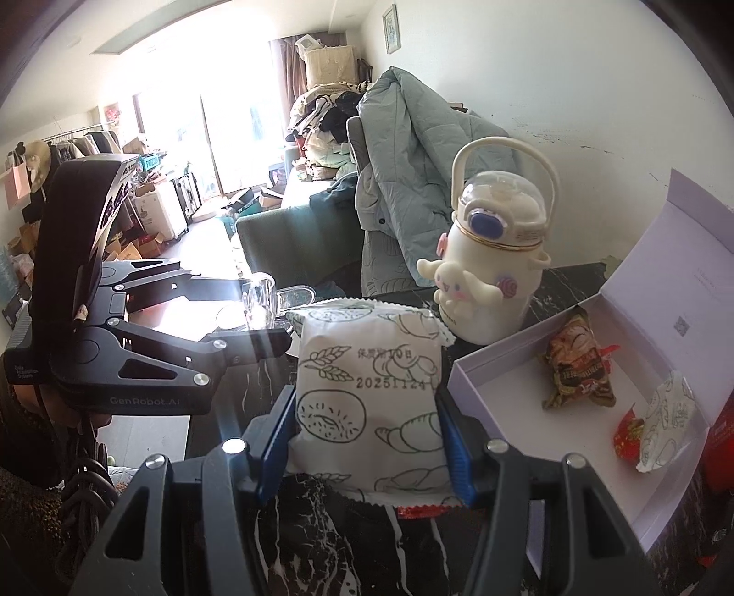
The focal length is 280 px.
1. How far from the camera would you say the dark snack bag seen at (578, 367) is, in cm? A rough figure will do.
20 cm or so.
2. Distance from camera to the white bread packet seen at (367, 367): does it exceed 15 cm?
No.
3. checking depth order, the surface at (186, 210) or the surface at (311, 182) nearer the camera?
That's the surface at (311, 182).
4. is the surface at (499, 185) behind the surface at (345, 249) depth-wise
No.
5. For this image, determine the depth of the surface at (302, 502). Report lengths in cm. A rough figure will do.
Roughly 18 cm from the viewpoint.
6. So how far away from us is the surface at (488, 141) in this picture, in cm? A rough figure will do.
18 cm from the camera.
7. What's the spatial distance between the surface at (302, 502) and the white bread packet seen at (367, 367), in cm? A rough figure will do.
About 16 cm, straight-line.
